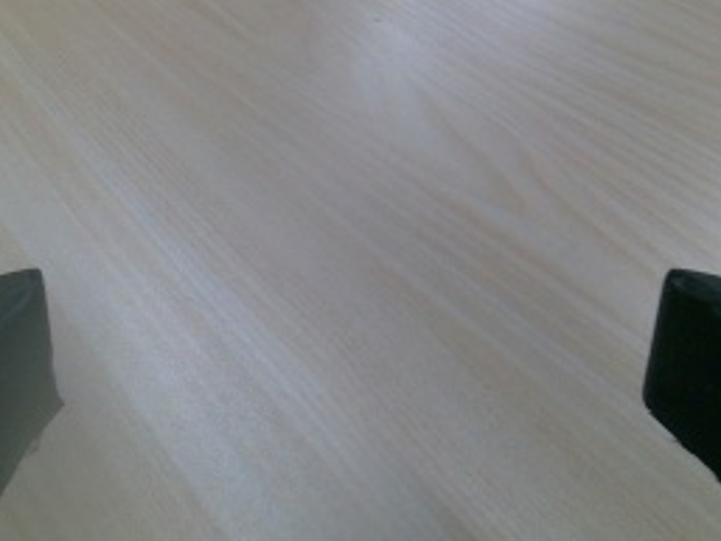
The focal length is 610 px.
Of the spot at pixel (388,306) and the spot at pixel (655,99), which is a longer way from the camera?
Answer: the spot at pixel (655,99)
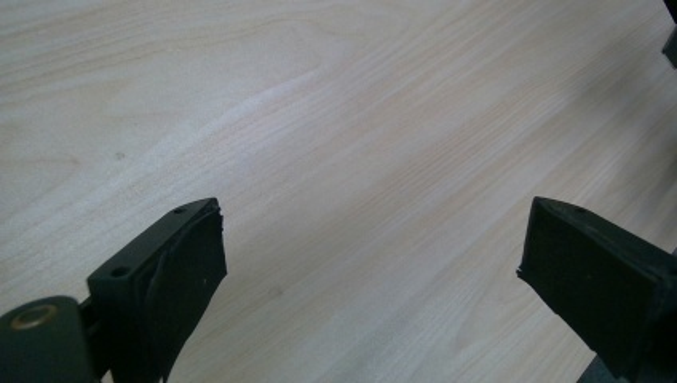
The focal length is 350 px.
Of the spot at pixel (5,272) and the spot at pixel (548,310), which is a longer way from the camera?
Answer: the spot at pixel (548,310)
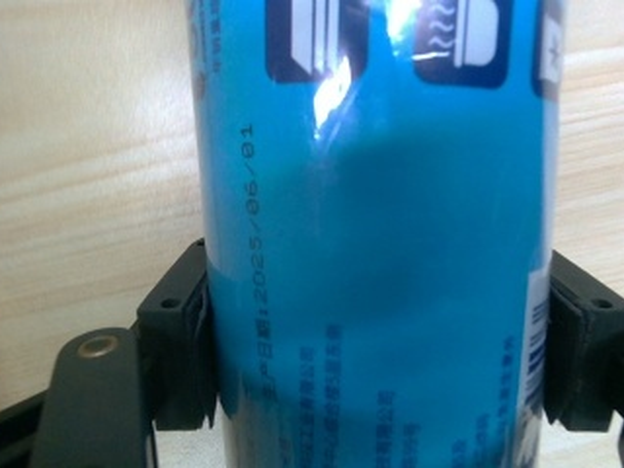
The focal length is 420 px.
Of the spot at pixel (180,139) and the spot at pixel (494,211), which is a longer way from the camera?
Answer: the spot at pixel (180,139)
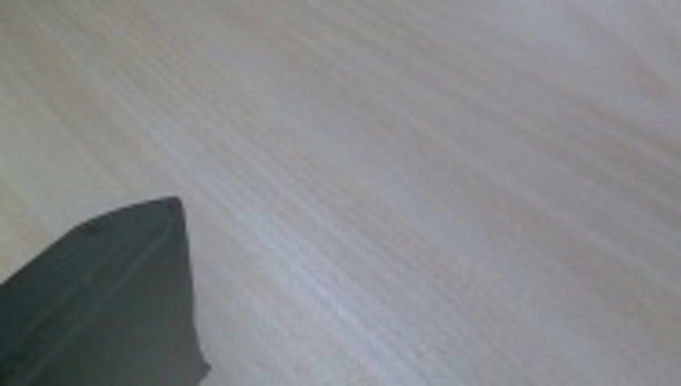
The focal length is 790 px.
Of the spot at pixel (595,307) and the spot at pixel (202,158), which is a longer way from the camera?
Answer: the spot at pixel (202,158)
